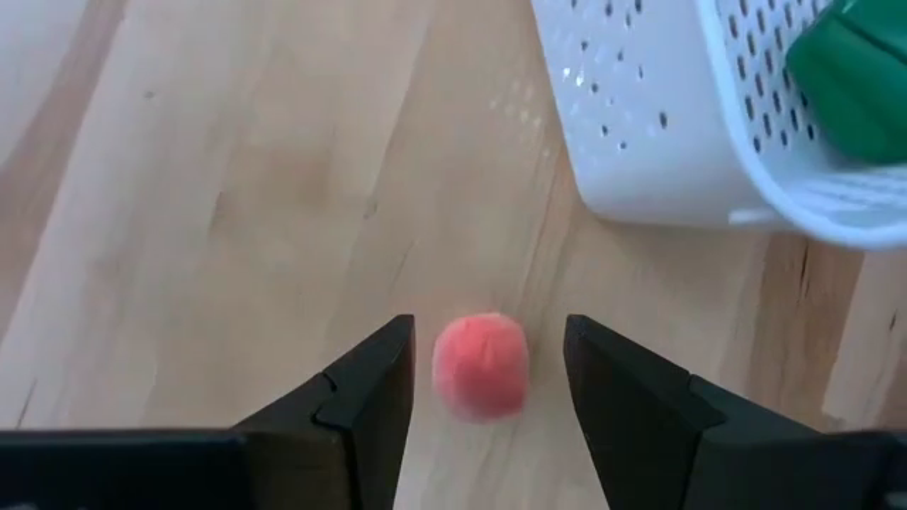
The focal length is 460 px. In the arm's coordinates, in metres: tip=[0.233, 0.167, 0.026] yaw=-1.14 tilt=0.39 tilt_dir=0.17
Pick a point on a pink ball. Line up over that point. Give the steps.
Pink ball: pixel (482, 364)
Where the gripper would land: (480, 325)
Gap right in the image ≈ -0.001 m
Gap up in the image ≈ -0.011 m
Image right, in the arm's axes = (cos(yaw), sin(yaw)) = (cos(-1.14), sin(-1.14)) = (0.418, -0.909)
Image up, in the arm's axes = (-sin(yaw), cos(yaw)) = (0.909, 0.418)
Move = gap right × image right + gap up × image up = -0.001 × (0.418, -0.909) + (-0.011) × (0.909, 0.418) = (-0.010, -0.004) m
New position = tip + move = (0.233, 0.167) + (-0.010, -0.004) = (0.223, 0.163) m
Length of the move = √((-0.010)² + (-0.004)²) = 0.011 m
Lined up to begin with (within 0.02 m)? 0.011 < 0.02, so yes
